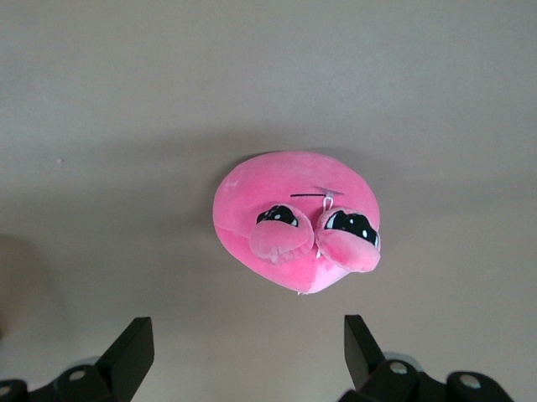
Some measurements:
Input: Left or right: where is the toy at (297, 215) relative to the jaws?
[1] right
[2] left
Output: [1]
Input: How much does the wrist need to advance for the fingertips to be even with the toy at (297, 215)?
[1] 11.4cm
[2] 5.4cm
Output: [1]
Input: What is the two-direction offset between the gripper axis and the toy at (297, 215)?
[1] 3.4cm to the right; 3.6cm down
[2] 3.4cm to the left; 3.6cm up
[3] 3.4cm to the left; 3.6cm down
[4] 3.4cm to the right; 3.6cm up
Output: [4]
